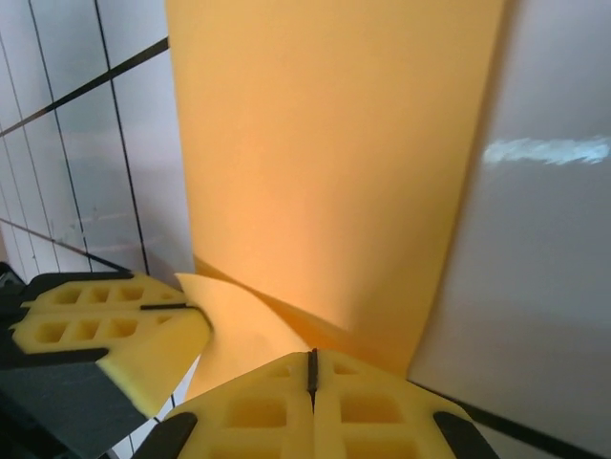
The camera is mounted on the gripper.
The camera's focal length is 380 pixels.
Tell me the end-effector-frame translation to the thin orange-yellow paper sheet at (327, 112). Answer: right by 3 millimetres, up by 58 millimetres, forward by 26 millimetres
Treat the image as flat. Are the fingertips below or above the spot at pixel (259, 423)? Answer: above
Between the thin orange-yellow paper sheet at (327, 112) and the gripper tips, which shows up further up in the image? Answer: the thin orange-yellow paper sheet at (327, 112)
